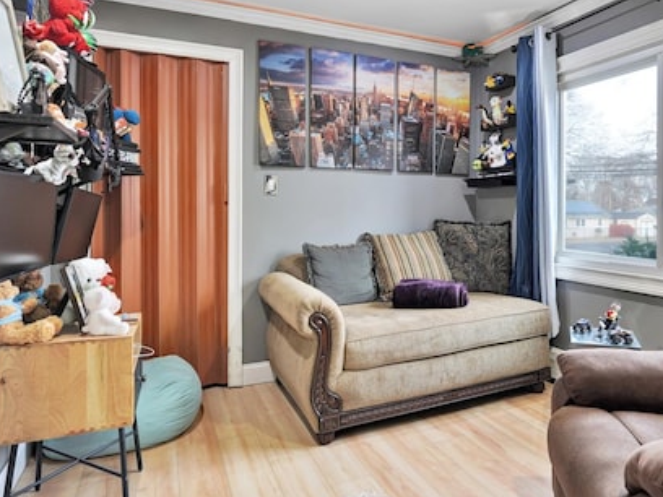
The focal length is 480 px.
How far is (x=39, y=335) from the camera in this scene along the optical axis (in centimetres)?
178

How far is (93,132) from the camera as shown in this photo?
79.4 inches

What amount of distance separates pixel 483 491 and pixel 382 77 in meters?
2.73

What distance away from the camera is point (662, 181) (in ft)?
7.93

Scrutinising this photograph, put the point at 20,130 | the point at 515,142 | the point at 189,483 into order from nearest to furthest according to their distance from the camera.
1. the point at 20,130
2. the point at 189,483
3. the point at 515,142

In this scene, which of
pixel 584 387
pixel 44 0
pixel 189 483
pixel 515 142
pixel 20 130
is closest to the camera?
pixel 20 130

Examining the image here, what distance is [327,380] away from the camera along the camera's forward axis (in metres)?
2.42

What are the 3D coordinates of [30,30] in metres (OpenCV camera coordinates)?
(-0.97, -0.72, 1.66)

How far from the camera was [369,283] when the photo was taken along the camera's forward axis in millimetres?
3188

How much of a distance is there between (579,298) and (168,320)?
2.62m

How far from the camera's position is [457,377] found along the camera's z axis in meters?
2.67

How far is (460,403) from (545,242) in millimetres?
1150

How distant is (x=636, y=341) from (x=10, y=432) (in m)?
2.57

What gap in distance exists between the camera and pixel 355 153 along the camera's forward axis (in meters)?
3.42

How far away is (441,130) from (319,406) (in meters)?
2.29

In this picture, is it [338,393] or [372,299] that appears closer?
[338,393]

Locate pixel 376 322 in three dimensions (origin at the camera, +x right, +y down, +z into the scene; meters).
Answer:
(0.25, 0.39, 2.60)

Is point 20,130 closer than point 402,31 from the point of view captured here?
Yes

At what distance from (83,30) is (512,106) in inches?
105

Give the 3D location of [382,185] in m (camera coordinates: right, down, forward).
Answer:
(0.40, -0.47, 3.54)

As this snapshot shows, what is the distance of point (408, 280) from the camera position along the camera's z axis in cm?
306

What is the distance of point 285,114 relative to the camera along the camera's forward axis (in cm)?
323
